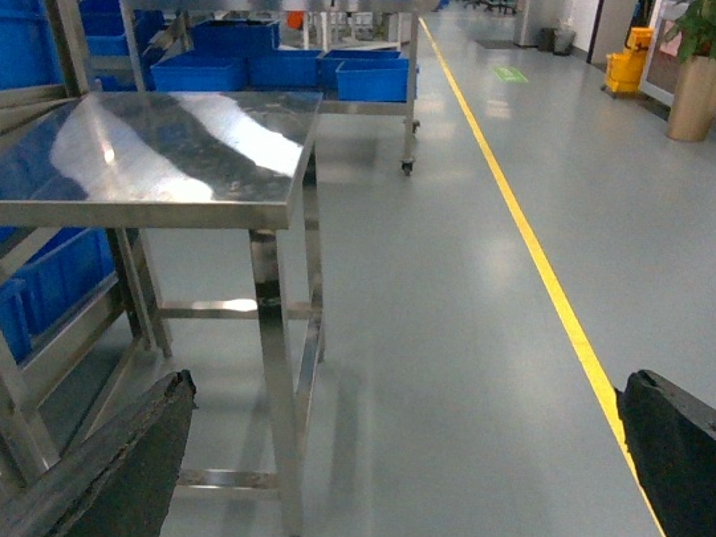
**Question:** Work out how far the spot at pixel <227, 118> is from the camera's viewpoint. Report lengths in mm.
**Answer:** 1049mm

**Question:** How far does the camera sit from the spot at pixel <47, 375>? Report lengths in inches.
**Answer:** 46.5in

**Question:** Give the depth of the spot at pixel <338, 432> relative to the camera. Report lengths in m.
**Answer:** 1.368m

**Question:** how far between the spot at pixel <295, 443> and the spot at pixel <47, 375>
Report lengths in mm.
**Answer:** 629mm

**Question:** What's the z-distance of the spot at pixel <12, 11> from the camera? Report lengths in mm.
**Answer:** 1076mm

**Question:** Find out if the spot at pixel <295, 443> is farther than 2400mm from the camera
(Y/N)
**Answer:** N

